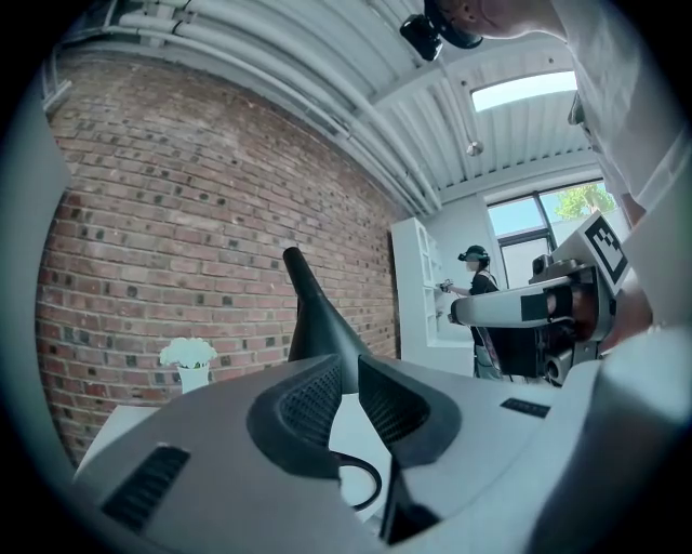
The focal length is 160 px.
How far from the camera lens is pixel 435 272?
1.717 meters

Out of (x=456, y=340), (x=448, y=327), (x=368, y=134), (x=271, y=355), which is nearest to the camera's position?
(x=271, y=355)

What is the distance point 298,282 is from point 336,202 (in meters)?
0.989

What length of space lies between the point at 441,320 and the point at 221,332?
229.2cm

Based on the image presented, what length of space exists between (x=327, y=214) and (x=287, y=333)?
75.2 cm

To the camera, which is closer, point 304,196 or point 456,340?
point 304,196

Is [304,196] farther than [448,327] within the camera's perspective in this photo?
No

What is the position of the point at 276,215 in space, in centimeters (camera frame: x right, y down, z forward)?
(-35.5, -30.2, 75.3)

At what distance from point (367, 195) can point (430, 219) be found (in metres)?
1.585

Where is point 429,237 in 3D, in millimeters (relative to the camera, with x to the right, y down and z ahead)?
(958, -446, 1747)

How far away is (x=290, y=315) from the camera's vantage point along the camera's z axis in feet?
2.434

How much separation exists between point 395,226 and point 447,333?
60.99 inches

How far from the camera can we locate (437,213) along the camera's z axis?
2408mm

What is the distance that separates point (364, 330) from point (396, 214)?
1484 mm

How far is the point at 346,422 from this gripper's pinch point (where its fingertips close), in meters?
0.537

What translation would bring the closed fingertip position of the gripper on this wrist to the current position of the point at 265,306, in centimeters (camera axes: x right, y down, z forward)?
(-36.3, 8.1, 55.0)

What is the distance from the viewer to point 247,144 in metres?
0.640

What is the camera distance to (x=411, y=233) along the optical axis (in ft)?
4.615

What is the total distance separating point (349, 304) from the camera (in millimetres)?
1050

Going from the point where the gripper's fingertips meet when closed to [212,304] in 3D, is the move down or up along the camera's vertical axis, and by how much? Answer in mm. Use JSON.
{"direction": "down", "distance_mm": 54}

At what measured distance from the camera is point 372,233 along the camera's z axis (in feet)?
4.621

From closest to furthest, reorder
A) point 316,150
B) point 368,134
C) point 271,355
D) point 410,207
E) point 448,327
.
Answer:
point 271,355 < point 316,150 < point 368,134 < point 448,327 < point 410,207

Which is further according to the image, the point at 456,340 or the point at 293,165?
the point at 456,340

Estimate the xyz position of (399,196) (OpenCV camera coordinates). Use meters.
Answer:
(0.704, -1.071, 2.009)

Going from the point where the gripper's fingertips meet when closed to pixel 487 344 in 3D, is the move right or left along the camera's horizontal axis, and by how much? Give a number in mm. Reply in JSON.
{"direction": "right", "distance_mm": 133}

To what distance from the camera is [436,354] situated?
1.139m

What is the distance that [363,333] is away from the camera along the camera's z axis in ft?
3.642
